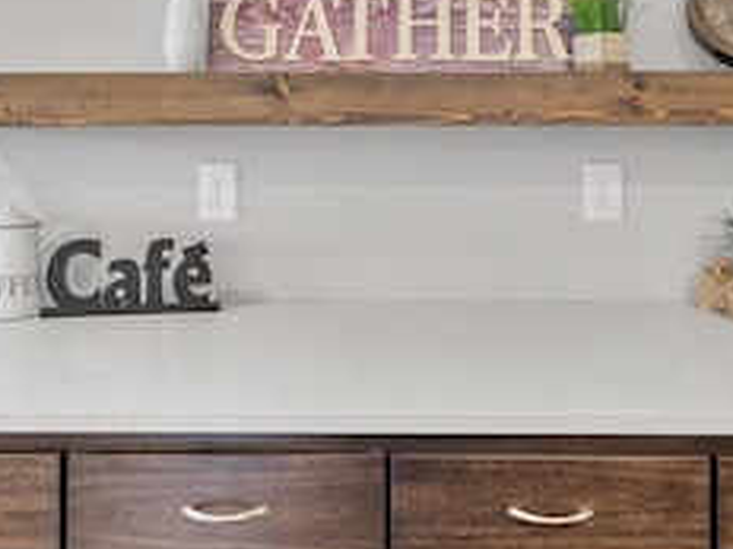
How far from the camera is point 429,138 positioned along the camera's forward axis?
200cm

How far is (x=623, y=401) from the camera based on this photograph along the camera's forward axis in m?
1.36

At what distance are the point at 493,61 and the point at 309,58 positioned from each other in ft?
1.20

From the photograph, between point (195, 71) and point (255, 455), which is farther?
point (195, 71)

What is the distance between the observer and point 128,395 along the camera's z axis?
4.57ft

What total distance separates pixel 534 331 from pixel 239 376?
570 mm

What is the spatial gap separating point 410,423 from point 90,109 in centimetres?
91

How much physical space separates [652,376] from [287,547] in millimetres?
571

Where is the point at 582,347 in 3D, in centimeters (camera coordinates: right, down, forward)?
(36, 11, 167)

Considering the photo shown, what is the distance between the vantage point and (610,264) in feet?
6.65

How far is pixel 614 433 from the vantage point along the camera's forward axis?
1.32 metres

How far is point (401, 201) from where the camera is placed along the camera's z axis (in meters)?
2.02

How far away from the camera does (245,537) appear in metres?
1.36

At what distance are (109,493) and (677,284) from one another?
1.20 m

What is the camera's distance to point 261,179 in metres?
2.02

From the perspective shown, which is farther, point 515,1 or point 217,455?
point 515,1

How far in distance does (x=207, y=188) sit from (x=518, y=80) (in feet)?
2.19

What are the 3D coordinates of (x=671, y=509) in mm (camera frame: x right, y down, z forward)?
(393, 294, 1337)

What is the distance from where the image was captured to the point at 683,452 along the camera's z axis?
133cm

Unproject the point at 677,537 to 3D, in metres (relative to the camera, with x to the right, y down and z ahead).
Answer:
(0.40, 0.33, 1.34)
